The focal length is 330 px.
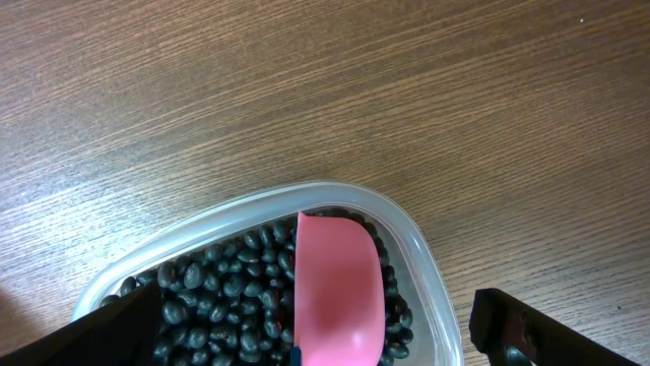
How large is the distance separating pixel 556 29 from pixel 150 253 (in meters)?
0.254

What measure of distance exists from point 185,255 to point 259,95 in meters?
0.110

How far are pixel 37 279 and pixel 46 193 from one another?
0.191 feet

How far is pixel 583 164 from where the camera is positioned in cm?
19.6

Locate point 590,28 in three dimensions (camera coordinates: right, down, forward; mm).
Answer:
(162, -92, 196)

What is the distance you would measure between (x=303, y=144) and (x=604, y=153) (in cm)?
18.2

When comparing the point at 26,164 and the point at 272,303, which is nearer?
the point at 272,303

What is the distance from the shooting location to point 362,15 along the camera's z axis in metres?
0.205

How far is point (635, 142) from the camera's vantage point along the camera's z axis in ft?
0.637

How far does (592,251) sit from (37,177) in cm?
35.9

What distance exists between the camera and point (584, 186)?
196 millimetres

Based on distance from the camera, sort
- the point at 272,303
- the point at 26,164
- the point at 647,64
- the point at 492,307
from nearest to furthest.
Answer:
the point at 492,307, the point at 272,303, the point at 647,64, the point at 26,164

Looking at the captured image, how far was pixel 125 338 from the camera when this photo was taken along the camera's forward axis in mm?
77

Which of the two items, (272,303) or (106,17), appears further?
(106,17)

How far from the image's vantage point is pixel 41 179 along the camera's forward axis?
0.722ft

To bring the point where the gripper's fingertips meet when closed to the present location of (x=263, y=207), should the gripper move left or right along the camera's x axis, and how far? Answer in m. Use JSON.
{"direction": "left", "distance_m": 0.024}

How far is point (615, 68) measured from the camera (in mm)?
195

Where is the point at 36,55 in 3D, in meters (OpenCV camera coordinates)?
(-0.193, -0.085, 0.220)

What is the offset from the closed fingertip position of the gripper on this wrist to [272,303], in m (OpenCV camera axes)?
(-0.023, 0.022, 0.060)

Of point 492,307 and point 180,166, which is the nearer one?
point 492,307

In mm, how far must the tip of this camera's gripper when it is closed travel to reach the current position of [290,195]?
51

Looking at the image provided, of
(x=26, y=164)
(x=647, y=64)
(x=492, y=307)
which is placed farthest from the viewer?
(x=26, y=164)

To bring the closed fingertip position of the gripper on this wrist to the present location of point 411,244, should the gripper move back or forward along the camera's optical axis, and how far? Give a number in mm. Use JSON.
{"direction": "forward", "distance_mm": 39}

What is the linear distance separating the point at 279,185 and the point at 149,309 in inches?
5.00

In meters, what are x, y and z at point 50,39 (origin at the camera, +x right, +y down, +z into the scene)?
(-0.183, -0.096, 0.219)

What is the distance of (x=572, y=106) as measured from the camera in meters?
0.197

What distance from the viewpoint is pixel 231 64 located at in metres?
0.211
